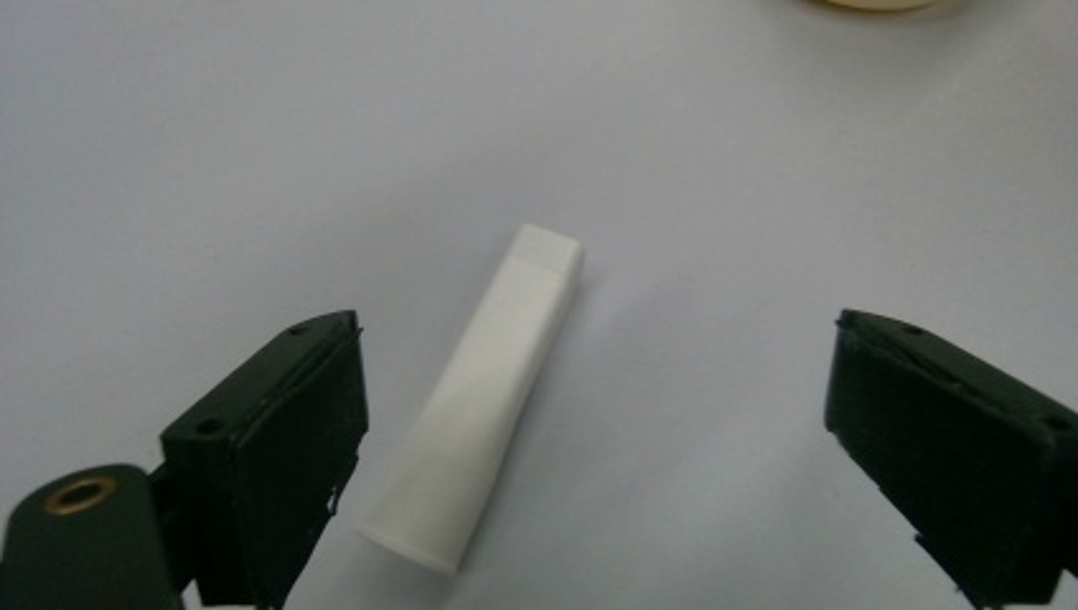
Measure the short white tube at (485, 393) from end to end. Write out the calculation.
True size: about 8.8 cm
Edge pixels: (404, 556), (563, 238)
Size in the image = sqrt((563 - 404)^2 + (556 - 238)^2) = 356 px
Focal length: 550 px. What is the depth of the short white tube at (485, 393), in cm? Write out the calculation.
Depth = focal length * true size / size in the image = 550 * 8.8 / 356 = 13.6 cm
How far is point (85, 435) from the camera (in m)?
0.149
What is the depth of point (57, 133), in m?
0.198
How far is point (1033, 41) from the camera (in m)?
0.216
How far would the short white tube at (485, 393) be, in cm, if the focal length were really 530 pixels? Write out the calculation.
Depth = focal length * true size / size in the image = 530 * 8.8 / 356 = 13.1 cm
